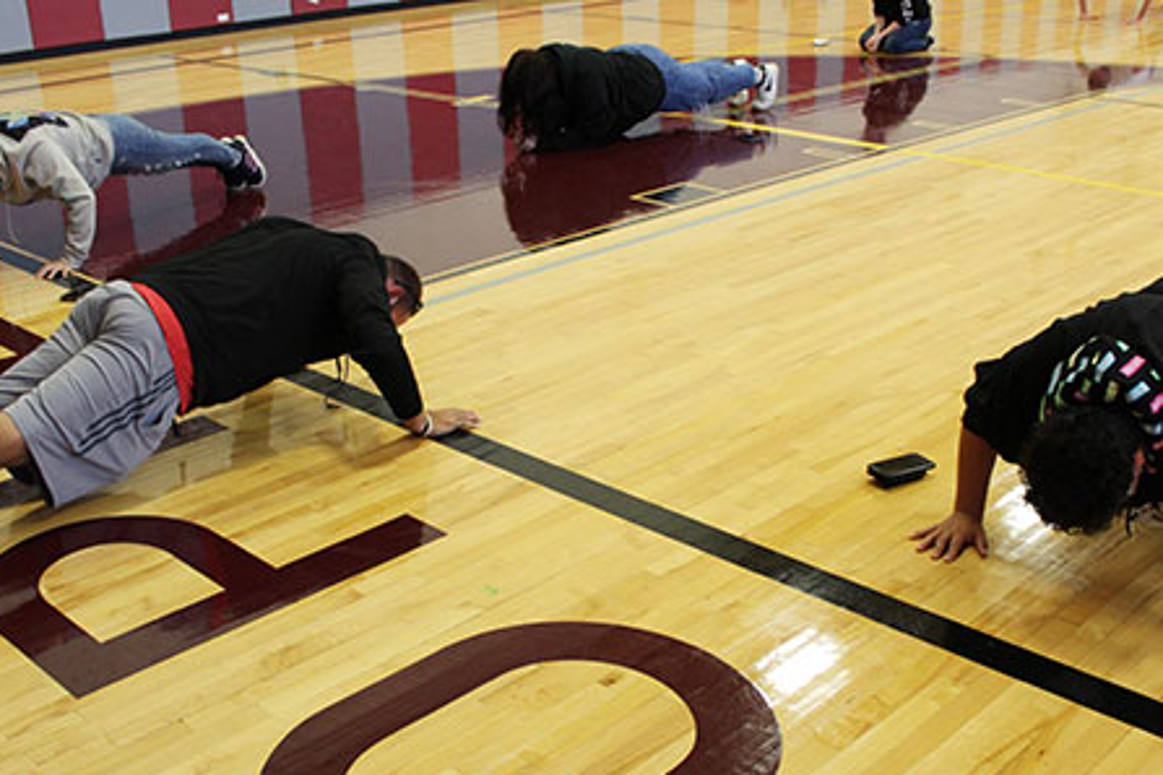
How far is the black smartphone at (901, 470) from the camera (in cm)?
360.5
